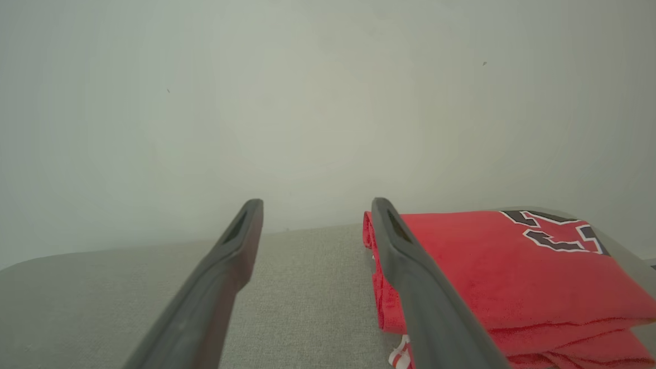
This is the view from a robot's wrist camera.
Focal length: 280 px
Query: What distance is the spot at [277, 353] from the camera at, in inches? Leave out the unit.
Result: 8.2
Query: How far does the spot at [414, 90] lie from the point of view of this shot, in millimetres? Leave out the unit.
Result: 335
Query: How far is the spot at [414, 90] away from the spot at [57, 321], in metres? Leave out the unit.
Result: 0.422
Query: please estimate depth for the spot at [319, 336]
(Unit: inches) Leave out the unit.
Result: 8.7
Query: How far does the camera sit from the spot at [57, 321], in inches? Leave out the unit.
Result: 8.8
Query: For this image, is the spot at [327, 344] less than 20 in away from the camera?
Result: yep
